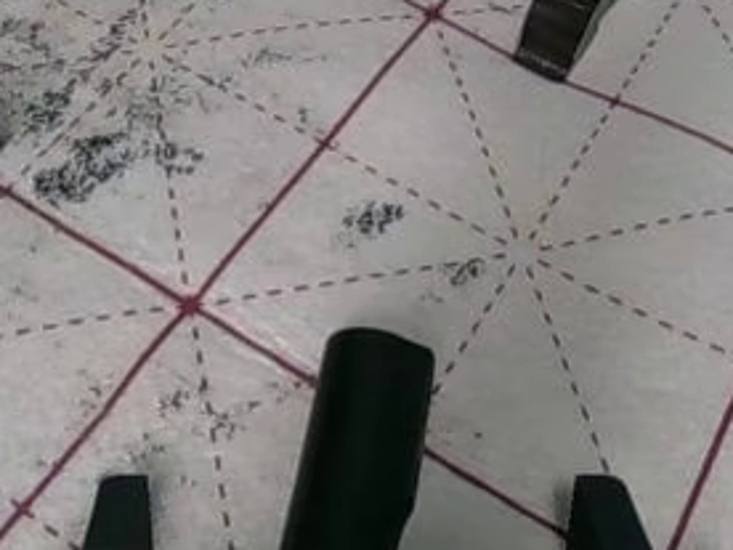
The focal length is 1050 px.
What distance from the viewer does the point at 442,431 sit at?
20.0 cm

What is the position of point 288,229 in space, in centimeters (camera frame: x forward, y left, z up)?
(22.0, 1.7, 1.0)

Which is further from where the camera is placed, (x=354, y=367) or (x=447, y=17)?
(x=447, y=17)

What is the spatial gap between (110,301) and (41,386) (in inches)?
0.85

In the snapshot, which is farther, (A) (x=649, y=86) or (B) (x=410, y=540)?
(A) (x=649, y=86)

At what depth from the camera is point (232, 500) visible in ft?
0.62

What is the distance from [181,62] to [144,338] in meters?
0.07

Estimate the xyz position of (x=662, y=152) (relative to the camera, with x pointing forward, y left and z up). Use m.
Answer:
(0.240, -0.067, 0.028)

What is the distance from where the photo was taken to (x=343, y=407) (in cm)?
18.2

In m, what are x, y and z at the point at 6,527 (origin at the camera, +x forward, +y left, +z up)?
(0.184, 0.063, -0.044)

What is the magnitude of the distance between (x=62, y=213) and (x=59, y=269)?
0.01 metres

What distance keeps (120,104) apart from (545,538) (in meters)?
0.13

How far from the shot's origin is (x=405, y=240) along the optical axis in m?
0.22

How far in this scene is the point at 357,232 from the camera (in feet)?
0.73

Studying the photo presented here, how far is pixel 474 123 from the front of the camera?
0.24m

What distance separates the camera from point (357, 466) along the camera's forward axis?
17.6 cm

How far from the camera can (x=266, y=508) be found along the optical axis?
0.19 m

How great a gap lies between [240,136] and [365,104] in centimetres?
3.0

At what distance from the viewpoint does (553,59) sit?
246 millimetres

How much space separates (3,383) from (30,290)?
0.067 ft

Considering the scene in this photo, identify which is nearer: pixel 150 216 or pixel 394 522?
pixel 394 522
